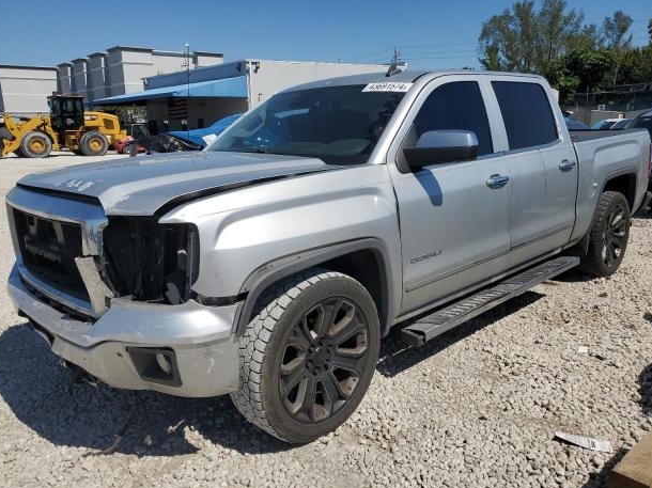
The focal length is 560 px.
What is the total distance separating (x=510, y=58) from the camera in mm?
67793

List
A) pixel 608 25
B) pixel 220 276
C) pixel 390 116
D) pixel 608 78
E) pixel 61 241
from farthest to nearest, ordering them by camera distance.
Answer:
pixel 608 25 → pixel 608 78 → pixel 390 116 → pixel 61 241 → pixel 220 276

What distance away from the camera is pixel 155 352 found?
7.87ft

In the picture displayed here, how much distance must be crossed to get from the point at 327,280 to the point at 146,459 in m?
1.29

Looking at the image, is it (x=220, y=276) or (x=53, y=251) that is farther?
(x=53, y=251)

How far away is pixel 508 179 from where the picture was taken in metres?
3.88

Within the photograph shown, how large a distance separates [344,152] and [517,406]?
1803 millimetres

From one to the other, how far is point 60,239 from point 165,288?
0.72m

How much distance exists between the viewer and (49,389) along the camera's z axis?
3550mm

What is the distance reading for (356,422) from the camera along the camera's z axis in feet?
10.4

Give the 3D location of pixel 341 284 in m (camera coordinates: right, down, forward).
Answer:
(0.08, 0.20, 2.84)

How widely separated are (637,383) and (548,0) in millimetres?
74828

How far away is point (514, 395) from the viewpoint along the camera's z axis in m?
3.41

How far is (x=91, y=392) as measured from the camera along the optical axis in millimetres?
3486

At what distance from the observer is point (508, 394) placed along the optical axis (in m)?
3.43

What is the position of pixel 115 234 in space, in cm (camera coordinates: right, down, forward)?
(-94, -4, 252)

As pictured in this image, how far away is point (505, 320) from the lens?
4.61 meters

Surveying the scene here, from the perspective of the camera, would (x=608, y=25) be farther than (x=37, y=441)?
Yes

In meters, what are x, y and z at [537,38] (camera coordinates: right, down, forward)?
(25.30, -24.60, 67.80)

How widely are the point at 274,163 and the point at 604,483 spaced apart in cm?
225

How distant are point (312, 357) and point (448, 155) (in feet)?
4.31

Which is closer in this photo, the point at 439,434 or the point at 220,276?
the point at 220,276

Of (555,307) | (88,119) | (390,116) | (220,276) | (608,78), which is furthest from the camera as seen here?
(608,78)
